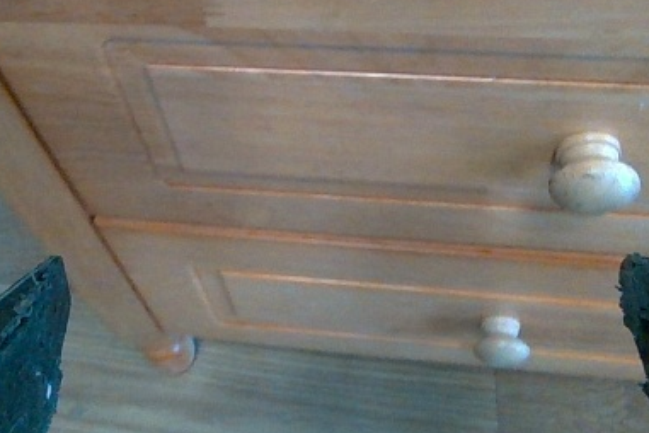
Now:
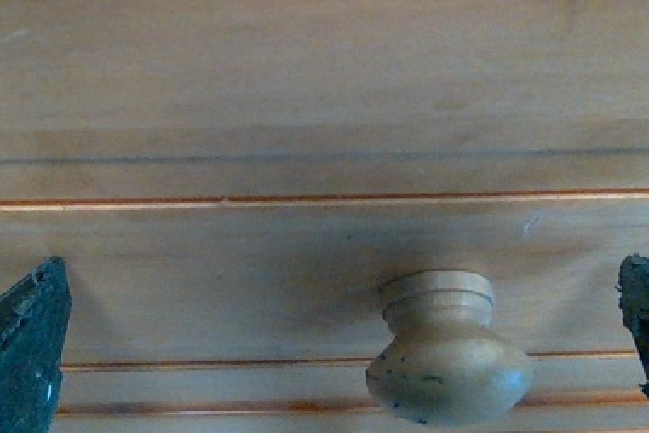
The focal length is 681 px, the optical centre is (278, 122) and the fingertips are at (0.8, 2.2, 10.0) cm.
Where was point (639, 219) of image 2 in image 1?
out of view
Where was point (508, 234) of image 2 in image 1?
[631, 108]
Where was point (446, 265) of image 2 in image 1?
[595, 128]
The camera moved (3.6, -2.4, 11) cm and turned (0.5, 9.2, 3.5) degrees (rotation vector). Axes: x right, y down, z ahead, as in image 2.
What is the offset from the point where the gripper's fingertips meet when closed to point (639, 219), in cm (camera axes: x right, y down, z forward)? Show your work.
In image 1: out of view, so can't triangulate
Estimated depth ~ 9.5 cm
Right of the camera = (x - centre x) * depth / focal length = (639 - 278) * 9.5 / 681 = 5.0 cm
Down from the camera = (y - centre y) * depth / focal length = (219 - 122) * 9.5 / 681 = 1.4 cm
Offset = (right, down, depth) - fingertips = (5.0, 1.4, 9.5) - (0.8, 2.2, 10.0) = (4.2, -0.8, -0.5) cm
Would closing now pinch that exact spot? maybe
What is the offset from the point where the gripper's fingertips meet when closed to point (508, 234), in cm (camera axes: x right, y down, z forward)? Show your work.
In image 1: (631, 108)
Lens distortion: small
With the camera's turn undone = (631, 108) rotated by (-0.5, -9.2, -3.5) degrees = (501, 98)
Disparity in y = 98 - 234 = -136 px
Pixels from centre = 98 - 122 = -24 px
Depth = (focal length * move down - pixels from centre * move ahead) / disparity = (681 * (-2.4) - (-24) * 11) / (-136) = (-1634.4 - (-264)) / (-136) = -1370.4 / (-136) = 10.1 cm
Right of the camera = (x - centre x) * depth / focal length = (508 - 278) * 10.1 / 681 = 3.4 cm
Down from the camera = (y - centre y) * depth / focal length = (234 - 122) * 10.1 / 681 = 1.7 cm
Offset = (right, down, depth) - fingertips = (3.4, 1.7, 10.1) - (0.8, 2.2, 10.0) = (2.6, -0.5, 0.1) cm
Would closing now pinch that exact spot? maybe
